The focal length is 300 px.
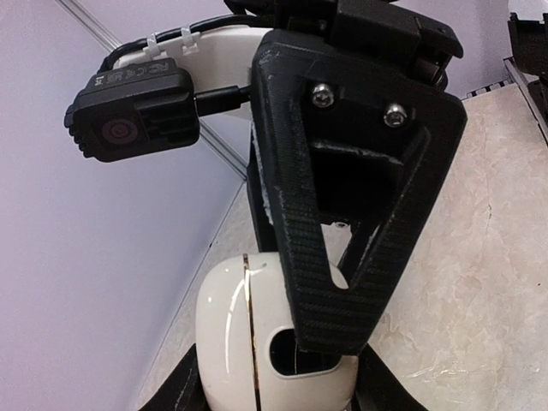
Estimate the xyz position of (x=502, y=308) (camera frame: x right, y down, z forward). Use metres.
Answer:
(0.211, 0.095, 0.215)

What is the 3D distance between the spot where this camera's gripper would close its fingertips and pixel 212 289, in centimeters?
3.8

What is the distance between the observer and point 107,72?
0.099 m

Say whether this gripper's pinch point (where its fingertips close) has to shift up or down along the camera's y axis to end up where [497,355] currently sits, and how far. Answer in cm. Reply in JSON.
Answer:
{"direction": "down", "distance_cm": 8.0}

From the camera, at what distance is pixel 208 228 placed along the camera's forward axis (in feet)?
2.572

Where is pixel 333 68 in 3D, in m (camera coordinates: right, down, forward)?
(0.016, -0.037, 0.075)

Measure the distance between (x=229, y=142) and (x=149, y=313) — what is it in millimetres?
505

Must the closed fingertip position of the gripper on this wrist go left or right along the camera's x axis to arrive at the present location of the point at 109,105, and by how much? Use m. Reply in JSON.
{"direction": "left", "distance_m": 0.062}

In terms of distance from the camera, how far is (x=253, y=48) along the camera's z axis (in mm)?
108

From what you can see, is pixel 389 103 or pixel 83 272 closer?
pixel 389 103

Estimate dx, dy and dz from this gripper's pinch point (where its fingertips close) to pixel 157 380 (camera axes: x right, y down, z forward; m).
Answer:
(-0.236, 0.298, 0.410)

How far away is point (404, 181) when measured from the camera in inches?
2.98

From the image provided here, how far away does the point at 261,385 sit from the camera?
0.215 ft

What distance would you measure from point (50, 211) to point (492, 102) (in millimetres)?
845

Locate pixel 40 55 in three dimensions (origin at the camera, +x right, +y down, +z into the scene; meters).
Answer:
(-0.575, -0.370, 0.520)

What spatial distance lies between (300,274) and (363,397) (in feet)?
0.127

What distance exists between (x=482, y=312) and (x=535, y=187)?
6.20 inches

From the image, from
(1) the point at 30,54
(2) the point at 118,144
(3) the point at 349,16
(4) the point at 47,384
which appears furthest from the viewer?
(1) the point at 30,54

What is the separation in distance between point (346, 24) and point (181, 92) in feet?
0.200

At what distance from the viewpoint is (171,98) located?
0.100 metres

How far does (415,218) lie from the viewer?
0.074 m

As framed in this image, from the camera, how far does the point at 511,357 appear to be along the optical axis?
180 mm

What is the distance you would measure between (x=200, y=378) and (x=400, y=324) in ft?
0.905

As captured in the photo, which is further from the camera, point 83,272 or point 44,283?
point 83,272

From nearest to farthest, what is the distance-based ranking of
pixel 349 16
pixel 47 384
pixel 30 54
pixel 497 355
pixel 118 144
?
1. pixel 349 16
2. pixel 118 144
3. pixel 497 355
4. pixel 47 384
5. pixel 30 54

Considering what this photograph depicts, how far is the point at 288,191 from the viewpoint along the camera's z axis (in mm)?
71

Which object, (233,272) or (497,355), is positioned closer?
(233,272)
